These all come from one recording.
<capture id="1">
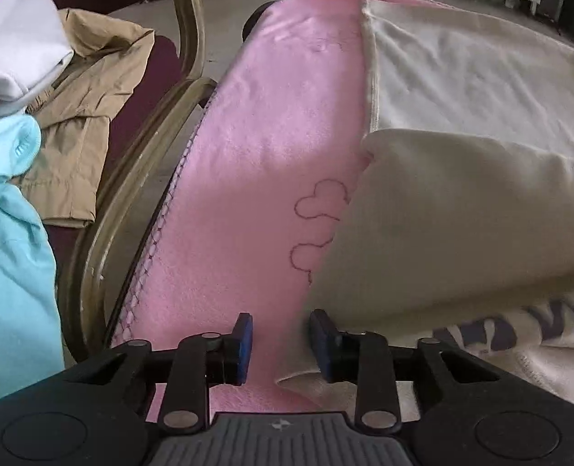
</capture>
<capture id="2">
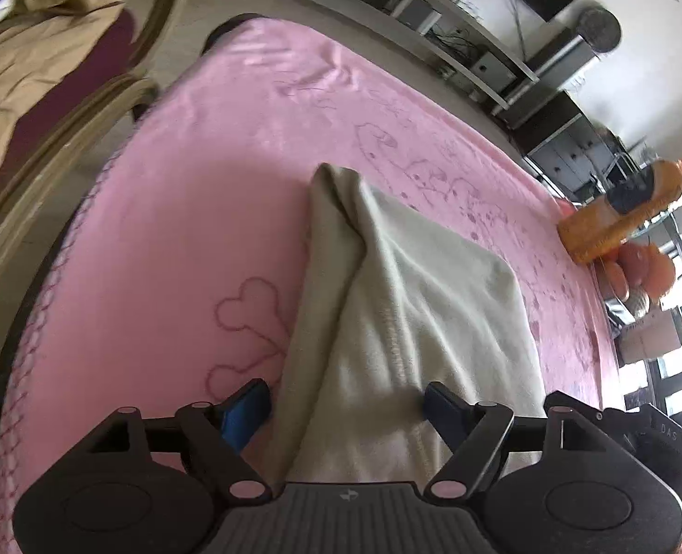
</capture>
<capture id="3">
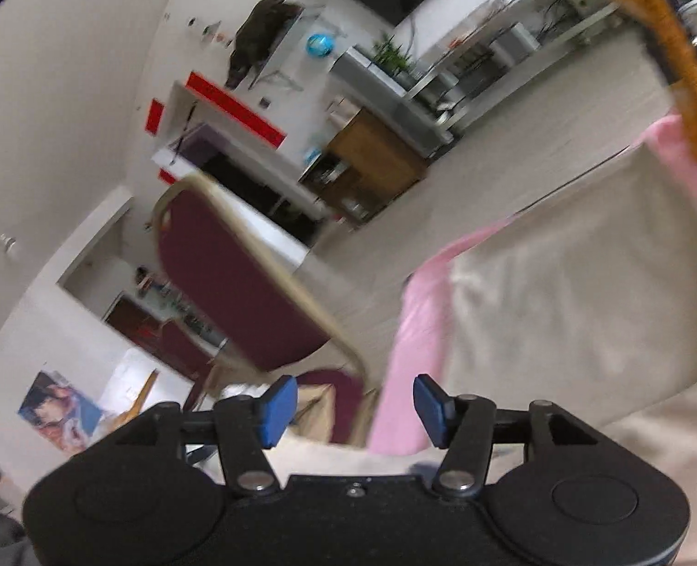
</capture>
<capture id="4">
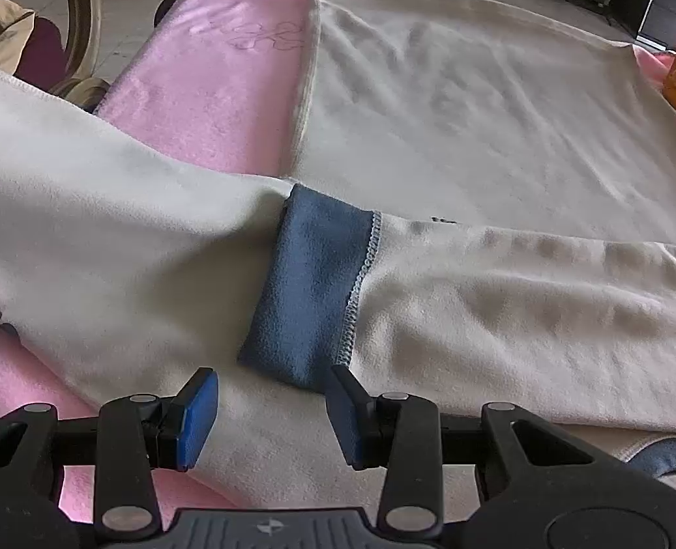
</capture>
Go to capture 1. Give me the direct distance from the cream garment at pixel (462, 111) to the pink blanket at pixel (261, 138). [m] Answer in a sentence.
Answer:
The distance of the cream garment at pixel (462, 111) from the pink blanket at pixel (261, 138) is about 0.177 m.
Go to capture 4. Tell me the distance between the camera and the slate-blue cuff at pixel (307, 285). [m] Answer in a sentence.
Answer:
In camera coordinates, the slate-blue cuff at pixel (307, 285) has a depth of 0.200 m.
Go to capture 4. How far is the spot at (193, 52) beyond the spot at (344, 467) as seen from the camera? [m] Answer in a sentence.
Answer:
Along the optical axis, the spot at (193, 52) lies beyond the spot at (344, 467) by 0.185 m.
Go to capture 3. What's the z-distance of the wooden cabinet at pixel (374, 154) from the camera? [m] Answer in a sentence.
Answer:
The camera is separated from the wooden cabinet at pixel (374, 154) by 2.210 m.
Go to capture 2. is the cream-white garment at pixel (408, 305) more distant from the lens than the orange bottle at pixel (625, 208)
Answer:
No.
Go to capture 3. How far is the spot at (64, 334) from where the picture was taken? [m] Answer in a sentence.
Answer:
From the look of it, the spot at (64, 334) is 2.571 m from the camera.
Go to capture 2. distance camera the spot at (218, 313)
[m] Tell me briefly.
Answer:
The depth at the spot at (218, 313) is 0.158 m.
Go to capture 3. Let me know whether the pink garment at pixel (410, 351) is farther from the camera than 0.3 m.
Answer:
Yes.
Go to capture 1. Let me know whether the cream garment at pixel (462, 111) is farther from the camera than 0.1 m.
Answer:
Yes.
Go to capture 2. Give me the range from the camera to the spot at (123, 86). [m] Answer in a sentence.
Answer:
The distance from the camera to the spot at (123, 86) is 0.181 m.
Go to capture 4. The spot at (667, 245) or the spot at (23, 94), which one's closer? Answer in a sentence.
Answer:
In the depth comparison of the spot at (23, 94) and the spot at (667, 245), the closer one is the spot at (23, 94).
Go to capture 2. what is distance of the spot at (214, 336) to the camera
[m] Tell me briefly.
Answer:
The spot at (214, 336) is at a depth of 0.151 m.
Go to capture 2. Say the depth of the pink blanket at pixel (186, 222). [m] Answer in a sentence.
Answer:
The z-distance from the camera to the pink blanket at pixel (186, 222) is 0.171 m.
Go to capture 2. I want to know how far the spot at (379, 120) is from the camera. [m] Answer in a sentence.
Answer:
The distance between the lens and the spot at (379, 120) is 0.341 m.
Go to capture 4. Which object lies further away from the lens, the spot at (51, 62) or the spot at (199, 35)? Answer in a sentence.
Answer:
Of the spot at (51, 62) and the spot at (199, 35), the camera is farther from the spot at (199, 35).
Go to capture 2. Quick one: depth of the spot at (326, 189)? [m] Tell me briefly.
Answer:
The spot at (326, 189) sits 0.213 m from the camera.
